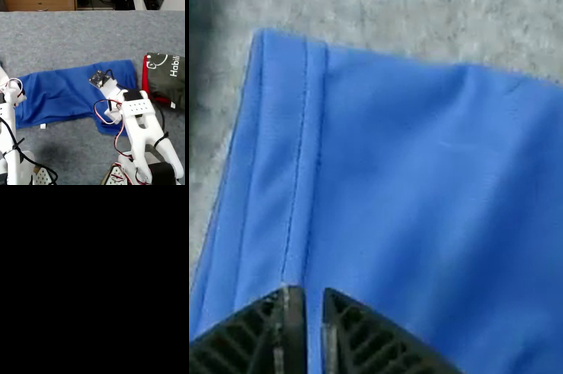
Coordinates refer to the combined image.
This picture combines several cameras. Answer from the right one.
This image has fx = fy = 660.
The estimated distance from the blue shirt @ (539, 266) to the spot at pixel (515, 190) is 2.1 cm.
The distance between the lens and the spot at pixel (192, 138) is 19.3 cm.
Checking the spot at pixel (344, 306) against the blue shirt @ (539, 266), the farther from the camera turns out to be the blue shirt @ (539, 266).
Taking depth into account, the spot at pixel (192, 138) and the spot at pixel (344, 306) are 9.2 cm apart.
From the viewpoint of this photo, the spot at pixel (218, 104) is 19.5 cm away.
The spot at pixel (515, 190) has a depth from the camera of 17.7 cm.
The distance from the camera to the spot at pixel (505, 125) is 18.2 cm.
